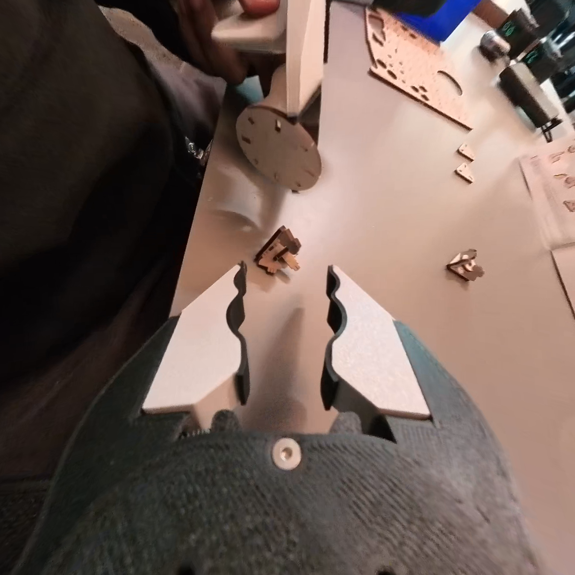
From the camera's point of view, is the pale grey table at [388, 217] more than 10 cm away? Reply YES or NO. YES
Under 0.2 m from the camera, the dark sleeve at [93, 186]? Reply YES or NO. YES
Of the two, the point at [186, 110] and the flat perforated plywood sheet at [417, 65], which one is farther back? The flat perforated plywood sheet at [417, 65]
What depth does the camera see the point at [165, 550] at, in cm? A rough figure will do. About 4 cm
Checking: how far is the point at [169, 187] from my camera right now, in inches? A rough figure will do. About 6 in
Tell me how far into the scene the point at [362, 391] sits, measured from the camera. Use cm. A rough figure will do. About 7 cm
